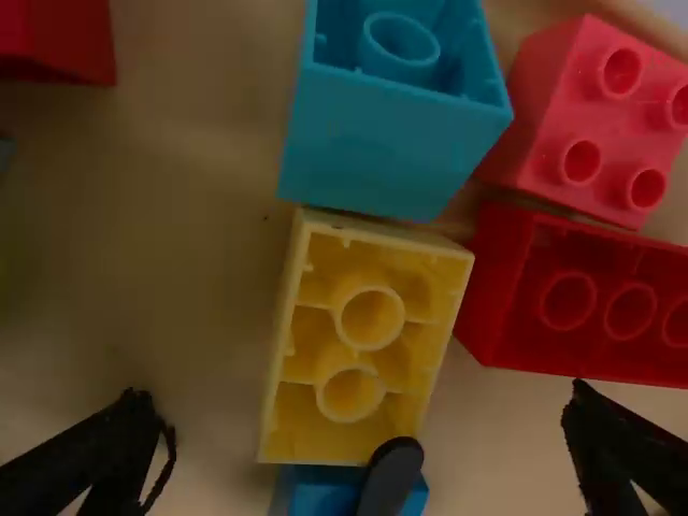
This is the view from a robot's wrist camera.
My fingers reach the teal brick at [371, 162] once I move 3 mm right, 56 mm up and 1 mm forward.
The lateral move that lines the hand up with the pinkish red brick at [613, 129] is 50 mm right.
Along the gripper's own axes, the light yellow brick at [361, 334] is offset from the fingertips by 1 mm right, 23 mm up and 1 mm back.
Measured at the fingertips, my distance to the dark red brick at [581, 301] is 56 mm.
In the gripper's forward direction, the gap from the tips to the pinkish red brick at [613, 129] measures 14 mm.
To line the gripper up with the pinkish red brick at [613, 129] in its own frame, it must move 60 mm up.
